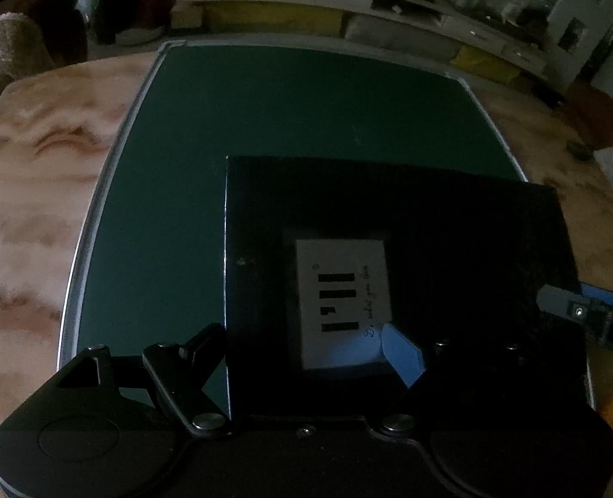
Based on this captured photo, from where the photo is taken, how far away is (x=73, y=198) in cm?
27.9

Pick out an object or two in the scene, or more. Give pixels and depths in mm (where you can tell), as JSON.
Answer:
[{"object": "white label", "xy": [343, 300]}, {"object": "black flat box", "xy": [446, 232]}, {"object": "green mat", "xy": [296, 103], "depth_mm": 380}, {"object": "marbled table", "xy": [30, 189], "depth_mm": 274}]

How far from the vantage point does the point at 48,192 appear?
10.92 inches

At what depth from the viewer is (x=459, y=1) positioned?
125.0 centimetres

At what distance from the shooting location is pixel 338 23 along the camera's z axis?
1.397 metres

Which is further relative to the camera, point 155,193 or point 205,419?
point 155,193

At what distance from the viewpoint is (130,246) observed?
255 millimetres

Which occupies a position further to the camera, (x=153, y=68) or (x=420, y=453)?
(x=153, y=68)

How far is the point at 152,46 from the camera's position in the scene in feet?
4.051

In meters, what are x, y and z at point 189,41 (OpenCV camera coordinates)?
(-0.194, -0.347, 0.431)

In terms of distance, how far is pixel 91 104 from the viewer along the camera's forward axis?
0.353m

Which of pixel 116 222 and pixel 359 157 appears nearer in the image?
pixel 116 222

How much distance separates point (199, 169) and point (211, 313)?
0.149 metres

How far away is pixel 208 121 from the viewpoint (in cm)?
34.1

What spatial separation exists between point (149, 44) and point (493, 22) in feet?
6.453

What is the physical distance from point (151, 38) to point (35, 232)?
150.9 centimetres

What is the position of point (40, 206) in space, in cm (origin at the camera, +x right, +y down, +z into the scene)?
(-29.8, -4.9, 26.7)

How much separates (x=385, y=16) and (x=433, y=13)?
314mm
